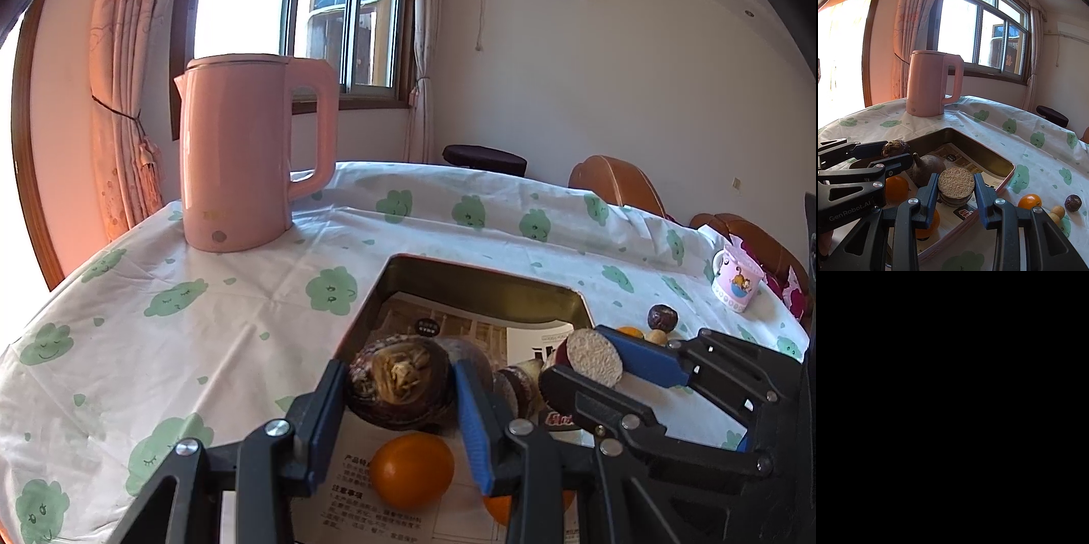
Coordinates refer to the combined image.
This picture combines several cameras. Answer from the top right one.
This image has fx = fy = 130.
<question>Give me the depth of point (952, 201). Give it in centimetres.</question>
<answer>Looks like 10 cm.</answer>
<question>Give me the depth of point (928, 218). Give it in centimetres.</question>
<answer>Looks like 6 cm.</answer>
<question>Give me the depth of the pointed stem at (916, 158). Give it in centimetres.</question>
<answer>Looks like 15 cm.</answer>
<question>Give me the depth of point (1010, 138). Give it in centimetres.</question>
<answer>Looks like 32 cm.</answer>
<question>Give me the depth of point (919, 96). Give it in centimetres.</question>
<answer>Looks like 38 cm.</answer>
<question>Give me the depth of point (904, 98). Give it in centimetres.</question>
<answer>Looks like 50 cm.</answer>
